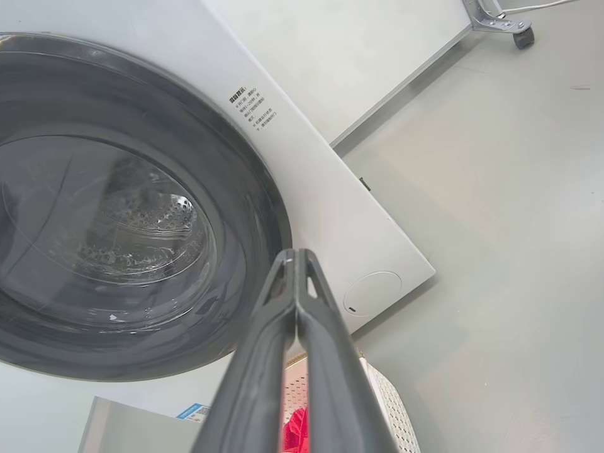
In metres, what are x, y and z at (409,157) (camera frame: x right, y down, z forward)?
(0.311, -0.199, 0.911)

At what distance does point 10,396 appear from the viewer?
1006 mm

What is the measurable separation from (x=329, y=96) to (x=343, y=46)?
139 mm

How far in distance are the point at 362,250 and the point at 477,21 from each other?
91.6 centimetres

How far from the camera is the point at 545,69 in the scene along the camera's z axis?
75.0 centimetres

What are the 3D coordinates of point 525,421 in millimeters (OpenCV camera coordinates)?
(288, 251, 368)

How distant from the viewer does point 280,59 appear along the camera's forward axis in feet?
3.054

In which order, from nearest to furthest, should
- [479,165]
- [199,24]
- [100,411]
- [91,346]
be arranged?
[199,24], [91,346], [479,165], [100,411]

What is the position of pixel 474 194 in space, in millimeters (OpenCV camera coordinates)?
(370, -68, 665)

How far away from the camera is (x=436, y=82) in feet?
3.510

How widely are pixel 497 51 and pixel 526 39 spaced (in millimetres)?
100

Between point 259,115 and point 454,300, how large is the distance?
1.481 ft

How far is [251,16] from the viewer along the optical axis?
2.847 ft

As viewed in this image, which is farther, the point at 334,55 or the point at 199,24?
the point at 334,55

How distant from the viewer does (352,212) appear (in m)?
0.468

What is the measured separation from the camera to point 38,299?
44.6 cm

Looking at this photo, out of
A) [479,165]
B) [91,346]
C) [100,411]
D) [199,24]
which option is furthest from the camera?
[100,411]

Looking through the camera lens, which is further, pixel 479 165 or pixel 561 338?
pixel 479 165

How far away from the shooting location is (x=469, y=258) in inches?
22.69

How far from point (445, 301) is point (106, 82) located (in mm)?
582

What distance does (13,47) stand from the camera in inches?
10.79

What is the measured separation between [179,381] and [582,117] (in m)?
0.925

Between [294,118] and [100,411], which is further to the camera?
[100,411]
